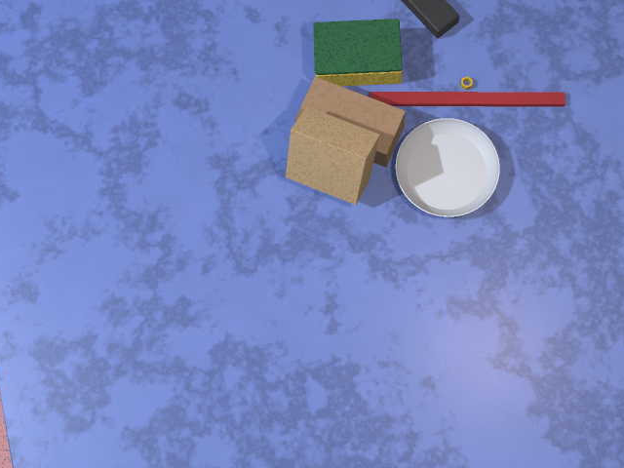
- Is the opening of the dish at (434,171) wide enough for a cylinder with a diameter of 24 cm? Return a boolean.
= False
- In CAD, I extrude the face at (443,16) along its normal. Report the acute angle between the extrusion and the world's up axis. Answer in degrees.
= 0
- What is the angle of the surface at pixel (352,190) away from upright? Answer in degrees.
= 27
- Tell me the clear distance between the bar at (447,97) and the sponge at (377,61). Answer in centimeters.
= 1
